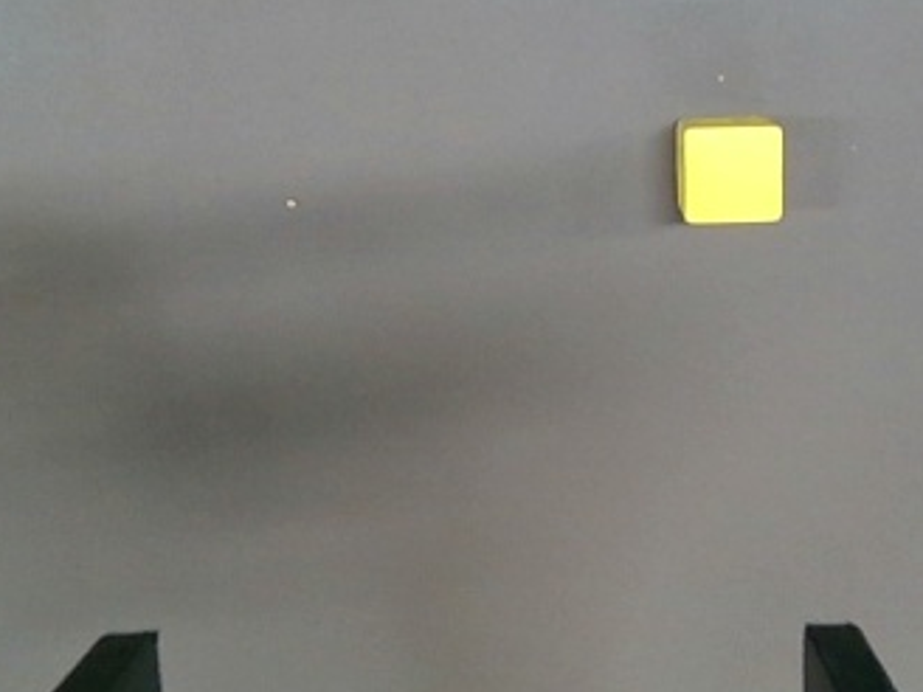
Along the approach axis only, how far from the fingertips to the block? approximately 39.1 cm
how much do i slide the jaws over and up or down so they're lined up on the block 10.3 cm right, then 5.6 cm up
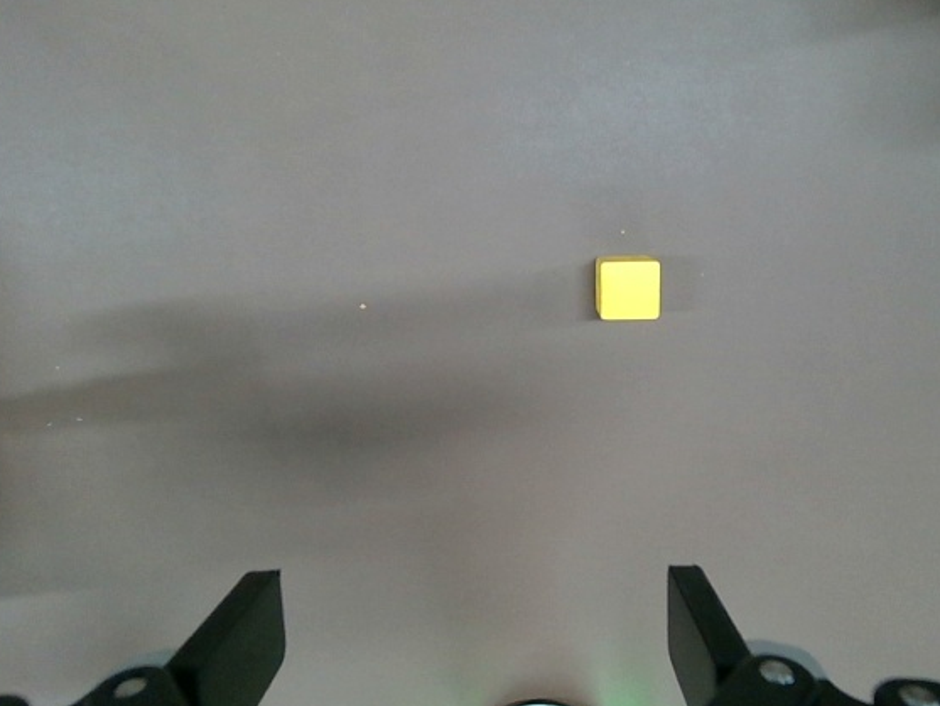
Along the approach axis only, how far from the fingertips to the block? approximately 38.8 cm
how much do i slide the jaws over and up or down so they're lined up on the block 10.6 cm right, then 5.9 cm up
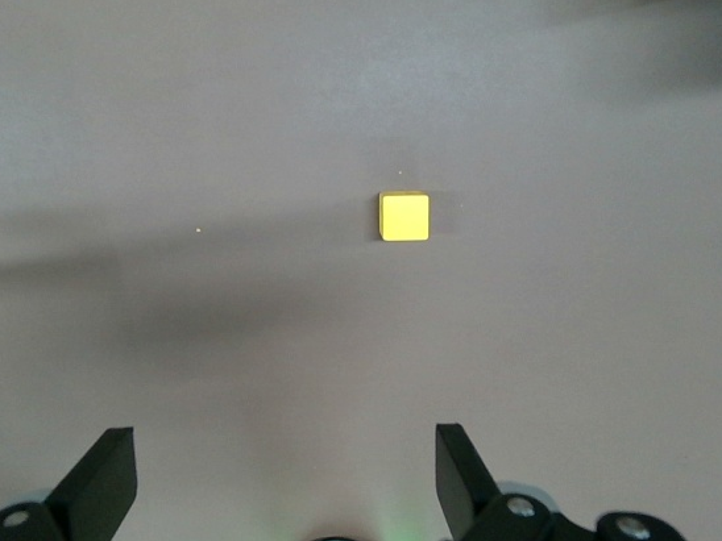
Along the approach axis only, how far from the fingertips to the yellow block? approximately 39.1 cm
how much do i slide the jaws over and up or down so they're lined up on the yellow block 10.8 cm right, then 5.0 cm up
